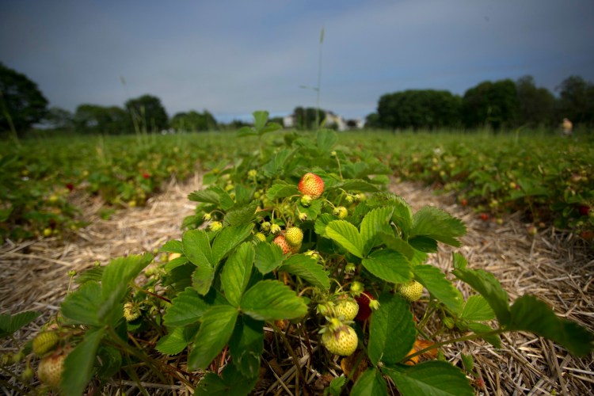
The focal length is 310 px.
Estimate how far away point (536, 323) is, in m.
0.198
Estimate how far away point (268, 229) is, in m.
0.317
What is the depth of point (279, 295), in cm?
22.1
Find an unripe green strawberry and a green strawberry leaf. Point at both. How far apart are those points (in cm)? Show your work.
Unripe green strawberry: at (340, 340), depth ~ 22.7 cm
Green strawberry leaf: at (389, 329), depth ~ 24.8 cm
Offset across the image ~ 4.2 cm
Depth offset = 24.8 - 22.7 = 2.1 cm
Distance = sqrt(offset across the image**2 + depth offset**2) = sqrt(4.2**2 + 2.1**2) = 4.7 cm
